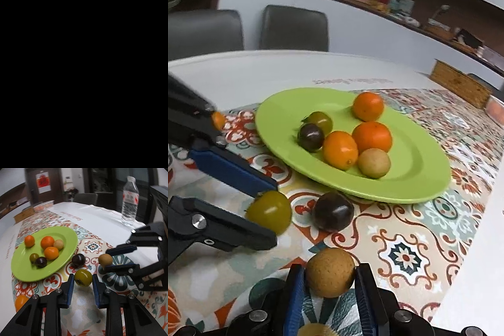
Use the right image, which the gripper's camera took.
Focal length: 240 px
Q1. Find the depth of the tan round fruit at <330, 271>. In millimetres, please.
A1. around 111 millimetres

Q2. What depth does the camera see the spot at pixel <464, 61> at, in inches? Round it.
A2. around 62 inches

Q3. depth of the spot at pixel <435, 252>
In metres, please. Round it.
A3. around 0.18 metres

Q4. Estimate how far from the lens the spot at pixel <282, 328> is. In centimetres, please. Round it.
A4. around 7 centimetres

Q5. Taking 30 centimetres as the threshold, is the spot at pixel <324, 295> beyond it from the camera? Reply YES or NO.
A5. NO

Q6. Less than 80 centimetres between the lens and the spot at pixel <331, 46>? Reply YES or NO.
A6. NO

